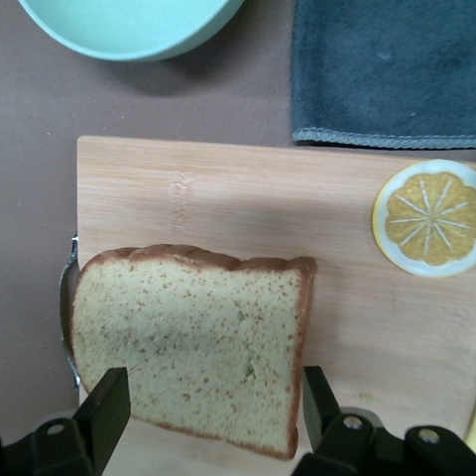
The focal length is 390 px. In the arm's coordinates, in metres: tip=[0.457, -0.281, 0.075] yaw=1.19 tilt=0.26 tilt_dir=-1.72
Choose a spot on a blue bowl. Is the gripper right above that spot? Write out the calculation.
Blue bowl: pixel (118, 30)
Where the gripper would land: (243, 333)
Error right in the image: about -0.069 m
Error up in the image: about 0.163 m
Image right, in the arm's axes = (cos(yaw), sin(yaw)) = (cos(1.19), sin(1.19)) = (0.372, 0.928)
Image up, in the arm's axes = (-sin(yaw), cos(yaw)) = (-0.928, 0.372)
Move = error right * image right + error up * image up = -0.069 * (0.372, 0.928) + 0.163 * (-0.928, 0.372) = (-0.177, -0.003) m
Goal = tip + move = (0.457, -0.281) + (-0.177, -0.003) = (0.280, -0.284) m
Length of the move = sqrt((-0.177)^2 + (-0.003)^2) = 0.177 m
Lined up (within 0.02 m)? 0.177 >= 0.02, so no
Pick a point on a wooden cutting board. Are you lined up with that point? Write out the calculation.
Wooden cutting board: pixel (401, 341)
Where the gripper would land: (243, 333)
Error right in the image: about 0.084 m
Error up in the image: about -0.003 m
Image right, in the arm's axes = (cos(yaw), sin(yaw)) = (cos(1.19), sin(1.19)) = (0.372, 0.928)
Image up, in the arm's axes = (-sin(yaw), cos(yaw)) = (-0.928, 0.372)
Move = error right * image right + error up * image up = 0.084 * (0.372, 0.928) + (-0.003) * (-0.928, 0.372) = (0.034, 0.077) m
Goal = tip + move = (0.457, -0.281) + (0.034, 0.077) = (0.491, -0.204) m
Length of the move = sqrt(0.034^2 + 0.077^2) = 0.084 m
Lined up (within 0.02 m)? 0.084 >= 0.02, so no
